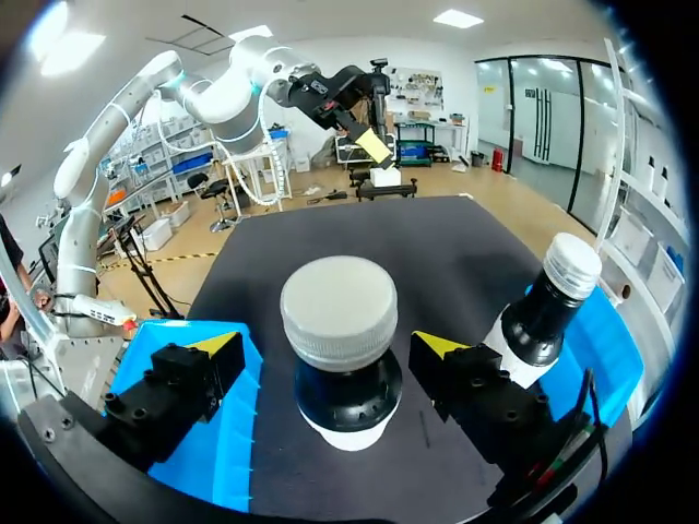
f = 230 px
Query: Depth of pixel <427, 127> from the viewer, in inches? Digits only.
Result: 135.6
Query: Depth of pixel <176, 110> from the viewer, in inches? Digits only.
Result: 111.7
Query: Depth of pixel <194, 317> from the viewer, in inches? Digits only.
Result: 12.6
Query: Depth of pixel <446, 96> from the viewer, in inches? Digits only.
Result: 129.9
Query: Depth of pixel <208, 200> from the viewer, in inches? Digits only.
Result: 125.3
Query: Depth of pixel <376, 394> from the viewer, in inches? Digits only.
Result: 3.5
